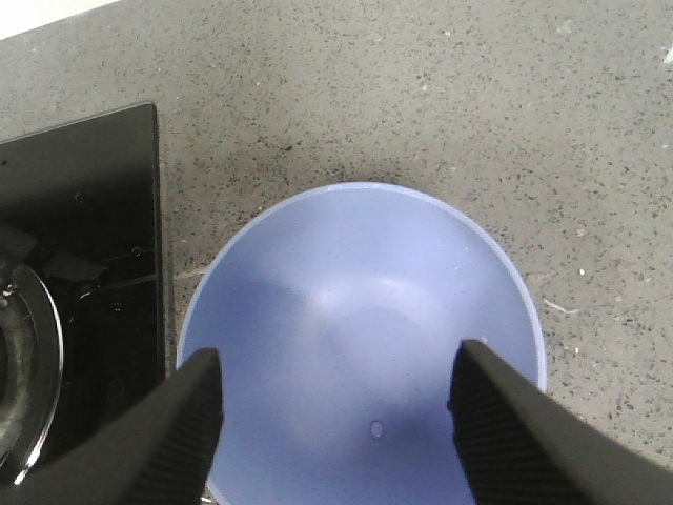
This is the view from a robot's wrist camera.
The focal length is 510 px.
how far till the fingertips are even with the light-blue bowl at x=338, y=307
No need to be exact. Tell me briefly.
Roughly 153 mm ahead of the tips.

